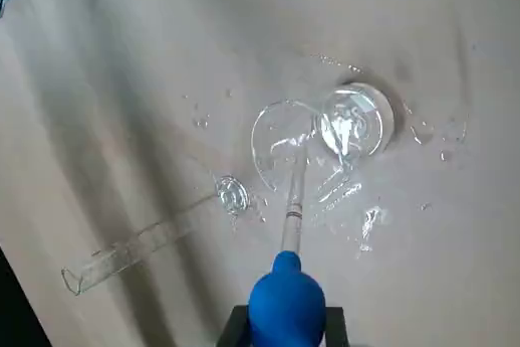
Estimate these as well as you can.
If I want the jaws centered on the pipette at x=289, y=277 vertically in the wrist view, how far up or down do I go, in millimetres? up 22 mm
